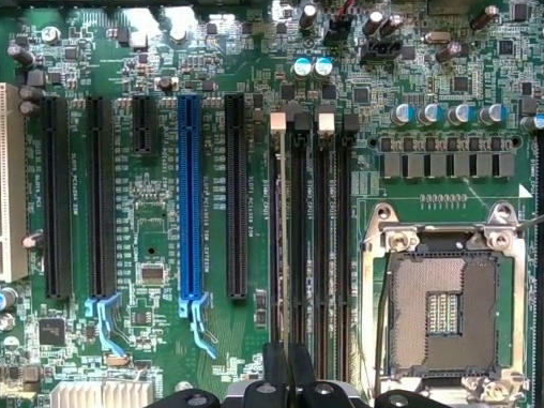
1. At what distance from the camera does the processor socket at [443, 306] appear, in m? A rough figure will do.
0.20 m
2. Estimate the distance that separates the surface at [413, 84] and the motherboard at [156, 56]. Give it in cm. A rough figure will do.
12 cm
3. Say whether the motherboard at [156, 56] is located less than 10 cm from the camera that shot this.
Nope
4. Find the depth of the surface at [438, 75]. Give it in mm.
196 mm
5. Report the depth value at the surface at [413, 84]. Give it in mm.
195 mm
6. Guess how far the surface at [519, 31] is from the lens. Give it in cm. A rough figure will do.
20 cm
